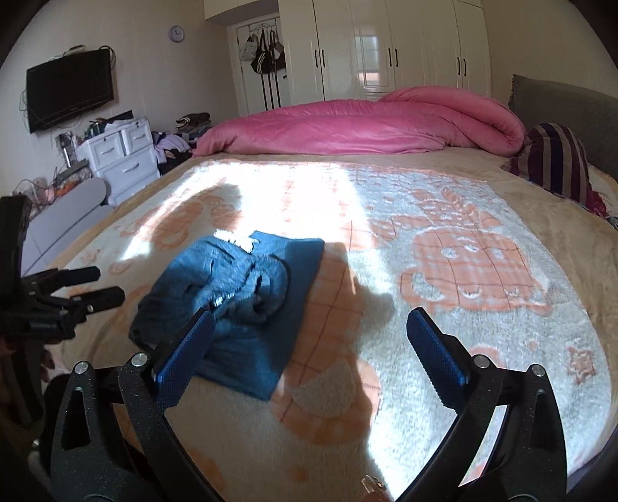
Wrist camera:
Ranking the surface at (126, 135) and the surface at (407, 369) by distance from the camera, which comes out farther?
The surface at (126, 135) is further.

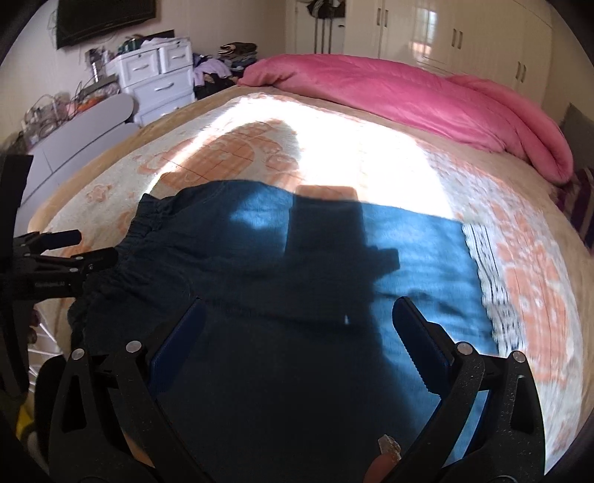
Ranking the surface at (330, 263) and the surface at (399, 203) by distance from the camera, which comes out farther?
The surface at (399, 203) is further.

